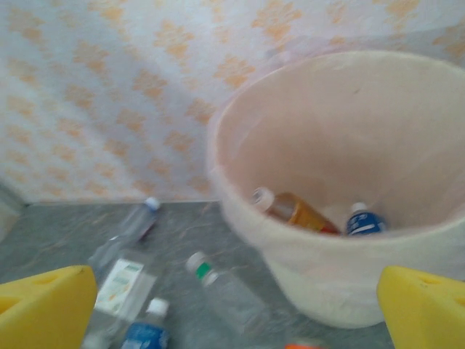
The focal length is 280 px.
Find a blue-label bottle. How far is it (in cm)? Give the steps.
Position in the image: (363, 222)
Opposite edges: (349, 219), (382, 219)
Span in the image = 382 - 349 = 33 px
True span ~ 5.0 cm
Depth = focal length * true span / span in the image = 280 * 5.0 / 33 = 42.4 cm
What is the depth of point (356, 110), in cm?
39.2
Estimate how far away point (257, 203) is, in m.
0.378
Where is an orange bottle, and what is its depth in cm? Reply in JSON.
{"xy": [298, 211], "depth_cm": 38.3}
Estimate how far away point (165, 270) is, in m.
0.549
